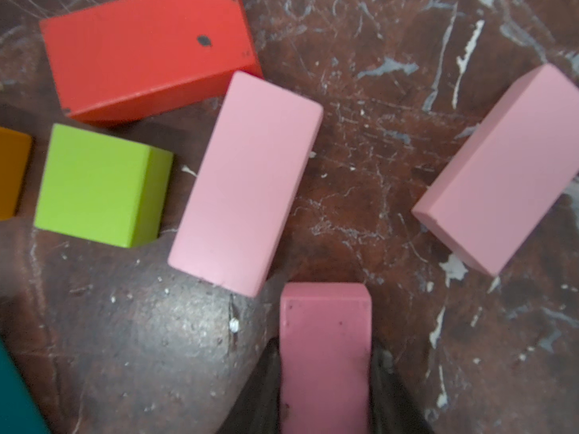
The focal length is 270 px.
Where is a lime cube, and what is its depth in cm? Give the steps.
Pixel: (99, 184)
Edge pixels: (92, 240), (115, 137)
Apparent size = √((115 − 92)² + (240 − 137)²) = 106 px
Real size ≈ 3.0 cm
Distance from the camera = focal length × real size / apparent size = 270 × 3.0 / 106 = 7.6 cm
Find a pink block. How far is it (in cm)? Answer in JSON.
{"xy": [325, 329], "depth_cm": 8.4}
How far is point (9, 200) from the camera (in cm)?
9.2
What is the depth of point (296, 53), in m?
0.10
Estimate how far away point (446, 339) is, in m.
0.10
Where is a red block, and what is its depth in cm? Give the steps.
Pixel: (147, 46)
Edge pixels: (54, 80), (247, 25)
Apparent size = √((247 − 54)² + (80 − 25)²) = 201 px
Real size ≈ 6.0 cm
Distance from the camera = focal length × real size / apparent size = 270 × 6.0 / 201 = 8.1 cm
